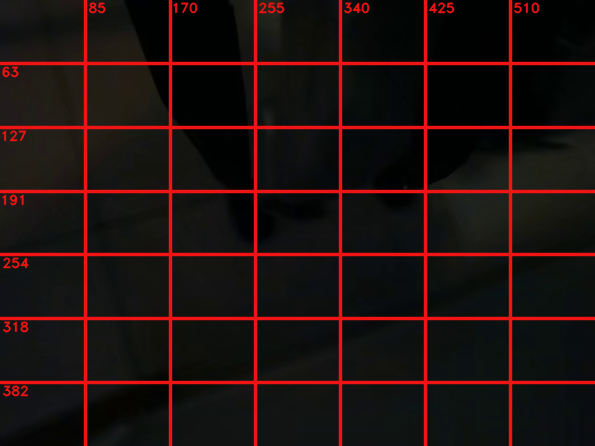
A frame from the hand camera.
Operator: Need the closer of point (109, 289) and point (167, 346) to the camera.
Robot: The closer one is point (109, 289).
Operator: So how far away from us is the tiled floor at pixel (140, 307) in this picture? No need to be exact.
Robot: 8cm from the camera.
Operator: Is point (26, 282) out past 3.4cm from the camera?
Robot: Yes
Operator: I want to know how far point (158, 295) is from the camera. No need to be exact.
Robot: Approximately 9cm.
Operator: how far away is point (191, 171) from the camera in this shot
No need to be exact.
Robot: 9cm.
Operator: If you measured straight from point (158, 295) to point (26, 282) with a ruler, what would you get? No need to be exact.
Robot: My estimate is 3cm.
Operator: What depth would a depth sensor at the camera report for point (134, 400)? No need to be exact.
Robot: 8cm or so.
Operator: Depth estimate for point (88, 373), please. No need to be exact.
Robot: It's roughly 8cm from the lens.
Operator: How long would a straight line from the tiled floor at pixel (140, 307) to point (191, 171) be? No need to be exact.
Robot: It's about 3cm.
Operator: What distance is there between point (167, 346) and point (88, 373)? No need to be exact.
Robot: Roughly 8cm in a straight line.
